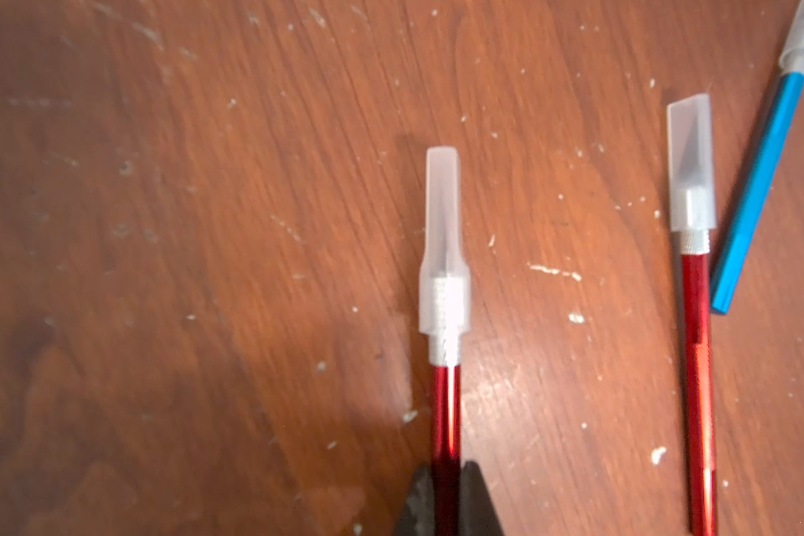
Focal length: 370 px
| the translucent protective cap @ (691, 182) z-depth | 12.5 centimeters |
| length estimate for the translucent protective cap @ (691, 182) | 4.5 centimeters |
